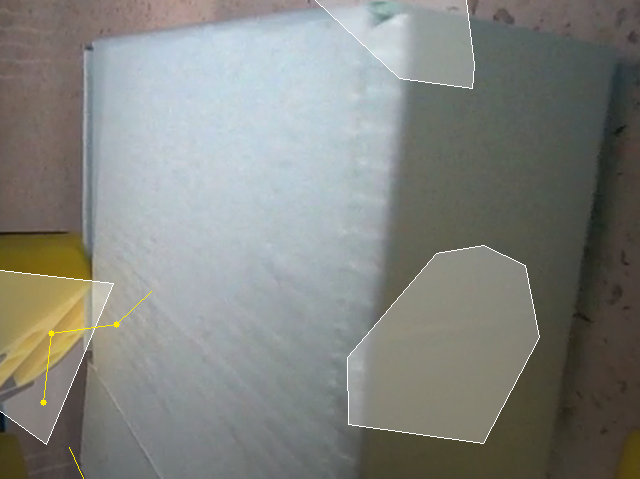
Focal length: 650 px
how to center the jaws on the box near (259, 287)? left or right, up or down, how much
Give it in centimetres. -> Left 1.0cm / up 1.8cm.
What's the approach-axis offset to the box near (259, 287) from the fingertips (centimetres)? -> Roughly 1.9cm.
